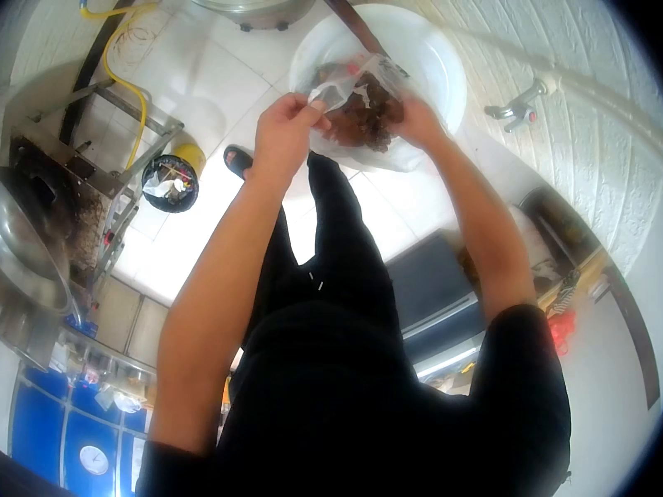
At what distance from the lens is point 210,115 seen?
3.202 ft

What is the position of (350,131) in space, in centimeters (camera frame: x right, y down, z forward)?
(4.7, -25.6, 51.5)

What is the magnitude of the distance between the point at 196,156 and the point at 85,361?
7.473 ft

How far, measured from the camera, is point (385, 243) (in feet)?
5.754

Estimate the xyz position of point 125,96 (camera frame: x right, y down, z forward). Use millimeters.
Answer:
(-923, -724, 716)

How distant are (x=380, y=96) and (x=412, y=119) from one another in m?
0.107

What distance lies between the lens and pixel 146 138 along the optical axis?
1011 millimetres

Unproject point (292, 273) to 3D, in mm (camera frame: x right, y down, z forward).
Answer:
(-91, 59, 595)

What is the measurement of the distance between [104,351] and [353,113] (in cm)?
246.4

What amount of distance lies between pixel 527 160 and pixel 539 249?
1542mm

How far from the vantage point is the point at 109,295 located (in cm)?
157.8

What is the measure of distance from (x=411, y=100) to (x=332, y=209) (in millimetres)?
405

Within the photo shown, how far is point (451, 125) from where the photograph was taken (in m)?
0.637

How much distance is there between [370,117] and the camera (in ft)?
1.735

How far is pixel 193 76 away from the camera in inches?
32.30

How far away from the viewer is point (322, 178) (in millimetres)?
832

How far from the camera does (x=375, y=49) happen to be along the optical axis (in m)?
0.465
